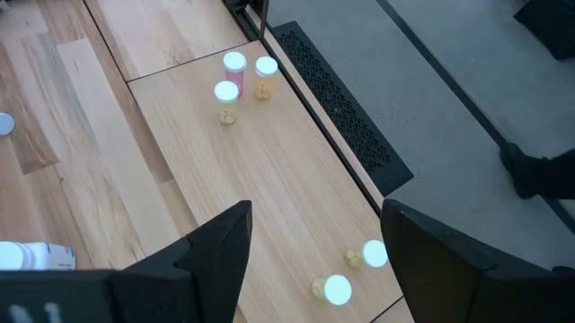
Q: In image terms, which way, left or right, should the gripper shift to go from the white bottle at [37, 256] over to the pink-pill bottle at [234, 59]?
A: right
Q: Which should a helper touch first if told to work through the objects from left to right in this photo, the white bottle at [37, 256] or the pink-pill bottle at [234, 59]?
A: the white bottle
